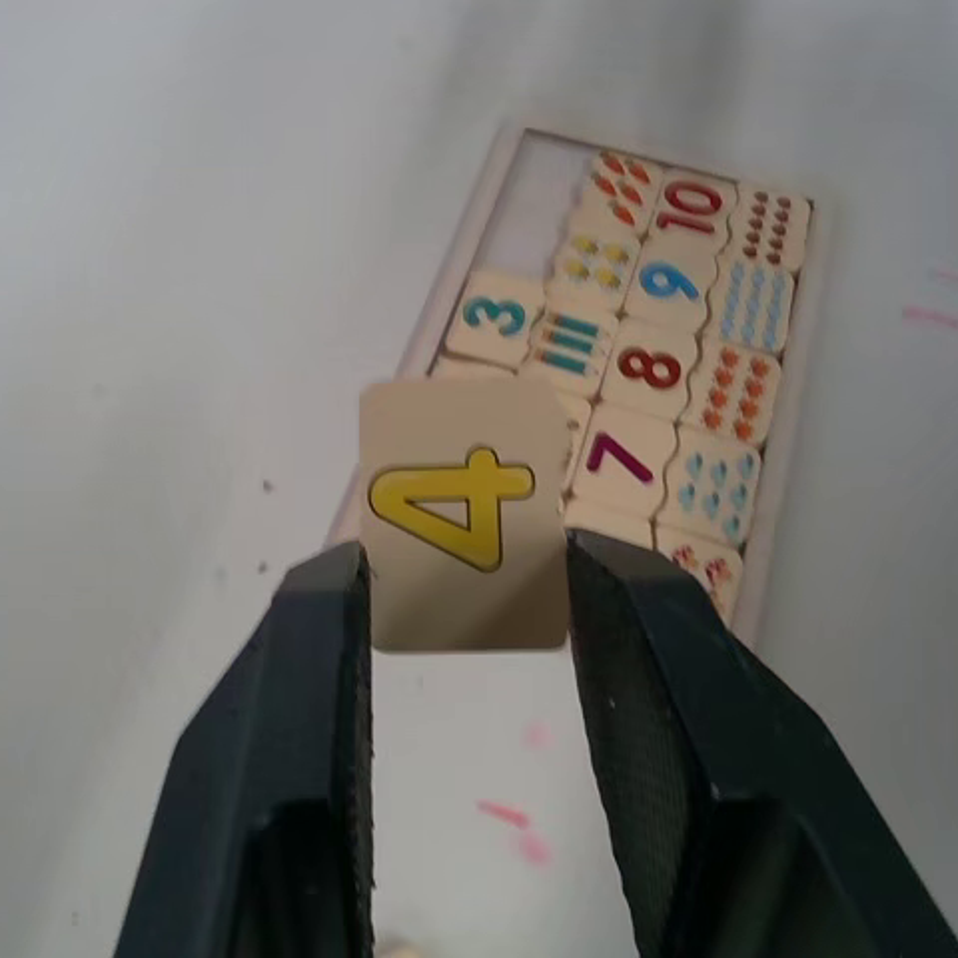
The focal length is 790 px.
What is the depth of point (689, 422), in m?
0.256
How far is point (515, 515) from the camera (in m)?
0.099
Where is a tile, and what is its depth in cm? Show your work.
Pixel: (713, 474)
Opposite edges: (665, 472), (753, 499)
Size in the image = sqrt((753 - 665)^2 + (499 - 472)^2) = 92 px
Physical size ≈ 2.9 cm
Depth = focal length * physical size / size in the image = 790 * 2.9 / 92 = 24.9 cm
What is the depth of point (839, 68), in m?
0.322
